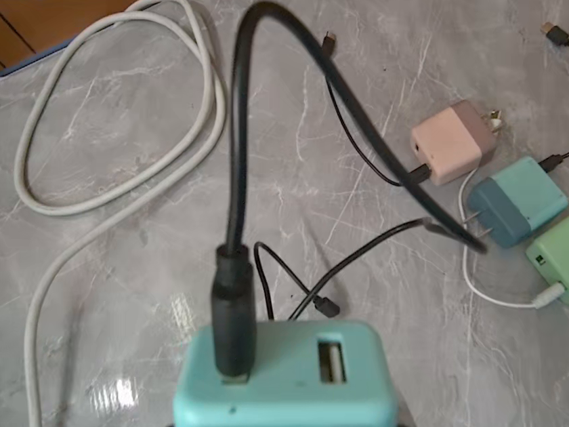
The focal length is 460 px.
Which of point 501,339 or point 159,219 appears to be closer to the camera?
point 501,339

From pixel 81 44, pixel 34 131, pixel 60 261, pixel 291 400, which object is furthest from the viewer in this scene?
pixel 81 44

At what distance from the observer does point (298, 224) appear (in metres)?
0.34

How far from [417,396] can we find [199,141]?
0.24 metres

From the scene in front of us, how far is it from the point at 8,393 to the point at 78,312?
6.6 centimetres

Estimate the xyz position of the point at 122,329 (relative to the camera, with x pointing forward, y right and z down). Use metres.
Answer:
(0.328, -0.115, 0.076)

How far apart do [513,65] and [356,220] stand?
0.17 metres

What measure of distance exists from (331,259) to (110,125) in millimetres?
221

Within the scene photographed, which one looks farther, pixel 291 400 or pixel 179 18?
pixel 179 18

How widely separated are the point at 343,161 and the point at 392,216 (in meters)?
0.06

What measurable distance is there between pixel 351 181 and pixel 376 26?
0.14 metres

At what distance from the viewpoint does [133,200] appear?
13.51 inches

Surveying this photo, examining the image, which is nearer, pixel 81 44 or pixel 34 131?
pixel 34 131

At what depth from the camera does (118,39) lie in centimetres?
42.5

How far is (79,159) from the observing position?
0.38 metres

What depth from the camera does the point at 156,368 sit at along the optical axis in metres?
0.32

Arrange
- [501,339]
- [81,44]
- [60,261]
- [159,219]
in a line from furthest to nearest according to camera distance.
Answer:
[81,44] > [159,219] > [60,261] > [501,339]

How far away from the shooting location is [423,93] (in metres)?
0.36

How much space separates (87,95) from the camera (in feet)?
1.33

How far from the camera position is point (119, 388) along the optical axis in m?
0.32

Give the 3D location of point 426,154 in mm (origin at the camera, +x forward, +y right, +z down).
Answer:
(315, 99, -39)

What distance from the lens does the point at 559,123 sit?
332 millimetres

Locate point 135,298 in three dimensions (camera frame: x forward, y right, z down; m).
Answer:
(0.335, -0.108, 0.057)
